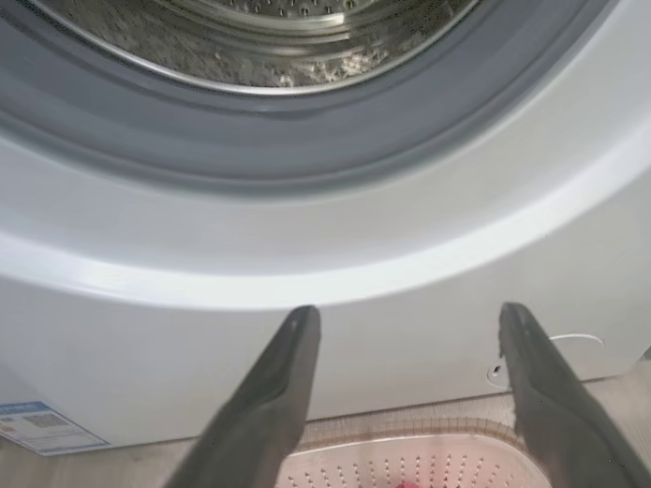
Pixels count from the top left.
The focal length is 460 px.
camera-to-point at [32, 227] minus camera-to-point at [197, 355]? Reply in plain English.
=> -7.6 centimeters.
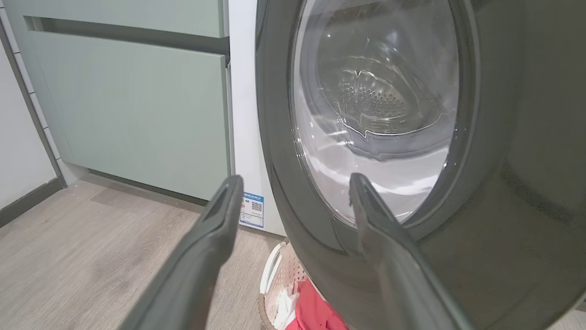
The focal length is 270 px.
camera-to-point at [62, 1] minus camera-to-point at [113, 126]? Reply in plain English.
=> -16.4 centimeters.
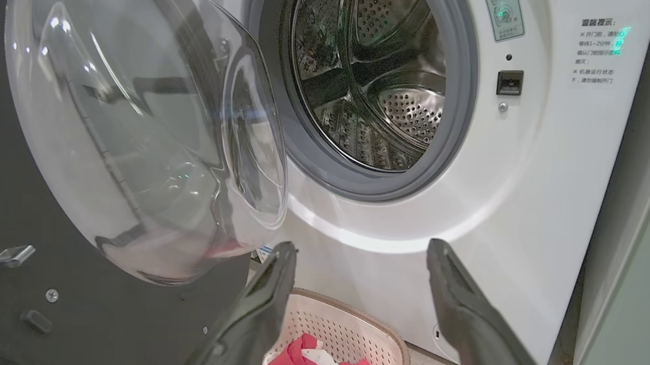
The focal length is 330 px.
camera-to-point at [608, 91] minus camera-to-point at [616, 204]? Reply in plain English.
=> -5.4 centimeters.
